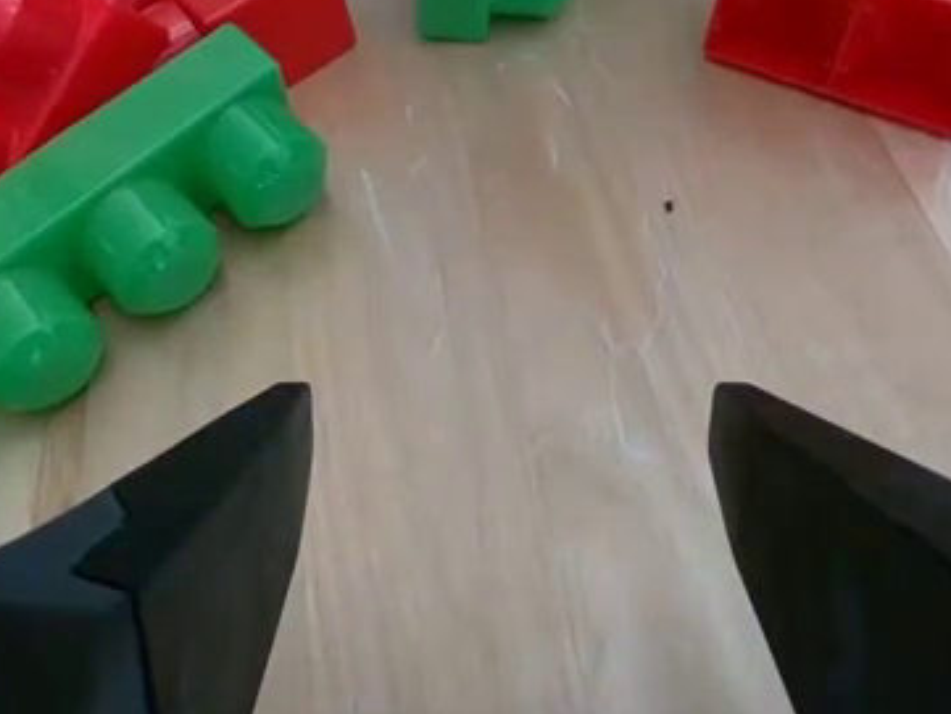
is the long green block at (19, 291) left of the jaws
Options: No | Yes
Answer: Yes
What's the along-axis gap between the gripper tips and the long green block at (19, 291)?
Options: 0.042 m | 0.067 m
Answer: 0.067 m
